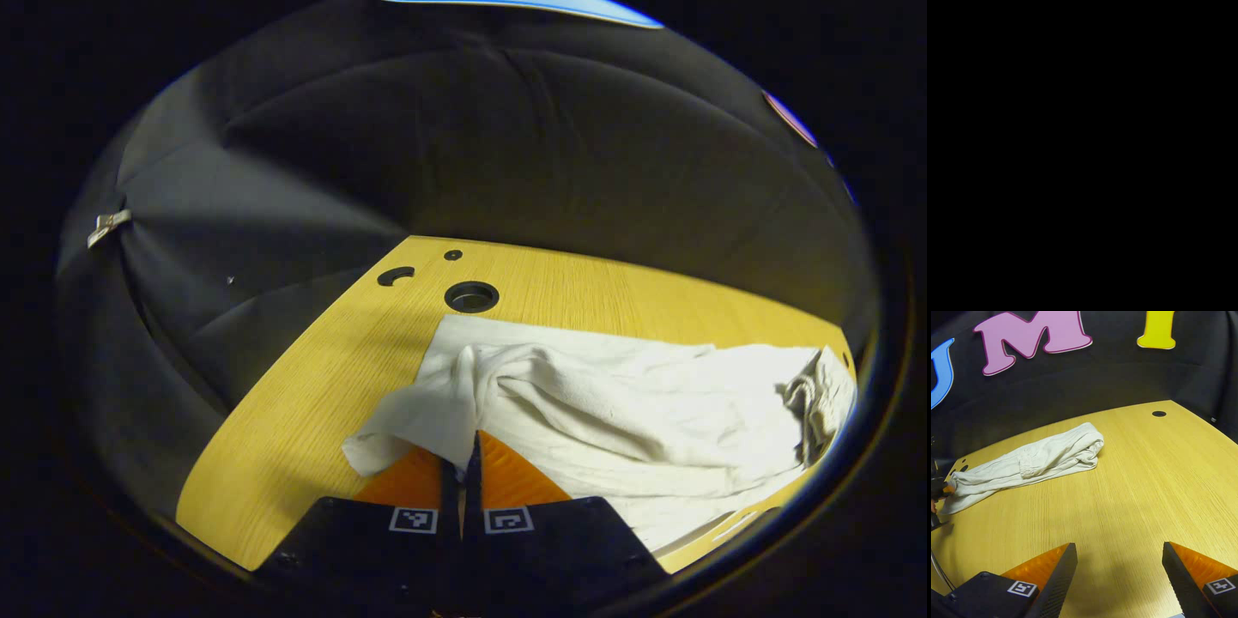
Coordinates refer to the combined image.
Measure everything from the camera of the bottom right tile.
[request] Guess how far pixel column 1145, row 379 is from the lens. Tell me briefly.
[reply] Close to 570 millimetres.
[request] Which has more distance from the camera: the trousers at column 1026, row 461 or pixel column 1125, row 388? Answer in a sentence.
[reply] Pixel column 1125, row 388 is the farther one.
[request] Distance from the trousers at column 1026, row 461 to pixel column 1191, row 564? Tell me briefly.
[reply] Around 455 millimetres.
